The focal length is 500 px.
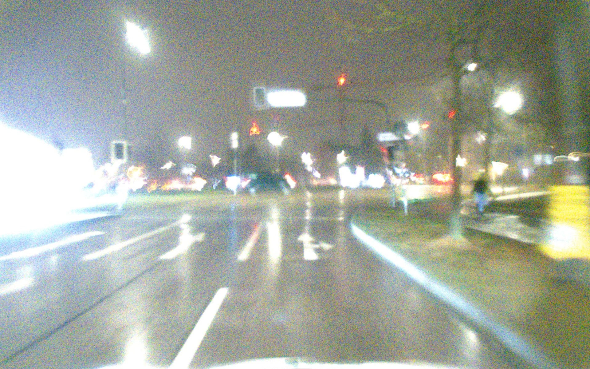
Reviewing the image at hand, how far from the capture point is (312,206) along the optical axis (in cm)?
2652

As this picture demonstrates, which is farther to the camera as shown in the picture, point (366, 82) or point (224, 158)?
point (224, 158)

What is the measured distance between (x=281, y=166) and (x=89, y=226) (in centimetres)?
1158

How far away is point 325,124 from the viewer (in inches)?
1031

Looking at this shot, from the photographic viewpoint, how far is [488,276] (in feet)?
23.4

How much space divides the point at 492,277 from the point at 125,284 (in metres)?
5.38

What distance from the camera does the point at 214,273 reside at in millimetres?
8316

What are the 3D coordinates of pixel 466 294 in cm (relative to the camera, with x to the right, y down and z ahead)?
(211, 136, 628)

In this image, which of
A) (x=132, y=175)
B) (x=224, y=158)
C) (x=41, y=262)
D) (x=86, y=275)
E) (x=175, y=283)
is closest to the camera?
(x=175, y=283)

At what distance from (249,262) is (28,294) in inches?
153

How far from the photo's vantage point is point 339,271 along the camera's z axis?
8541 mm

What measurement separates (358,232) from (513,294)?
346 inches

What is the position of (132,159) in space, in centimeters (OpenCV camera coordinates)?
(-788, -99, 2336)

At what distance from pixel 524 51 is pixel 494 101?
24.8 metres

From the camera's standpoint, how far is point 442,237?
11620mm

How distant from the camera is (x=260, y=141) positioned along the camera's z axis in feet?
85.6

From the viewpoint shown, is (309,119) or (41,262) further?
(309,119)

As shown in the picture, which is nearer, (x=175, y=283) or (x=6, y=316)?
(x=6, y=316)

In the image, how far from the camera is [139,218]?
20140mm

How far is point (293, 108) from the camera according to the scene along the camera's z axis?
2616cm

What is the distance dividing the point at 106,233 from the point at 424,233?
891 cm

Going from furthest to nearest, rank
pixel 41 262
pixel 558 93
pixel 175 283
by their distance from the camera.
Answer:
pixel 558 93 → pixel 41 262 → pixel 175 283

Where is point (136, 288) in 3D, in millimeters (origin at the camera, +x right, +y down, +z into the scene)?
(-2323, 1452, 7051)
